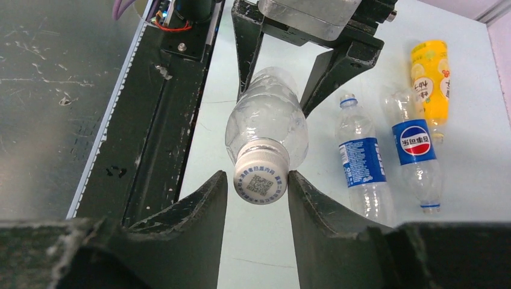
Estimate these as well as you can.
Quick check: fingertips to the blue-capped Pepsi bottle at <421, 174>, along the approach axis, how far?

16.7 centimeters

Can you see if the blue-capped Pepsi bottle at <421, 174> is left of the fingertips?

No

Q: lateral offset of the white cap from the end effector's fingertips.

Right: 0.3 centimeters

